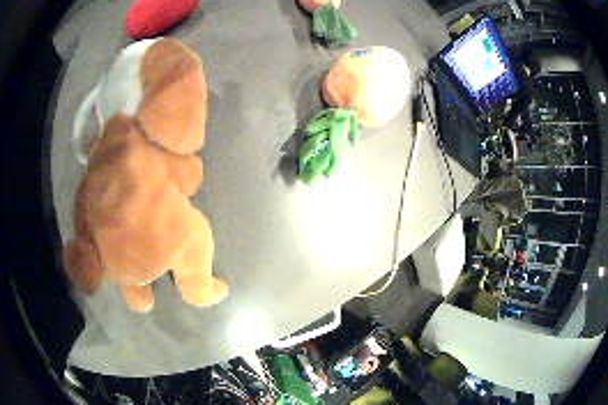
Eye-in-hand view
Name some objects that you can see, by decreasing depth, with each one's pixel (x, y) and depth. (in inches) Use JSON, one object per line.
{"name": "green plastic object", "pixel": [330, 134], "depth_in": 5.4}
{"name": "plush vegetable with leaves", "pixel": [365, 86], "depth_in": 5.0}

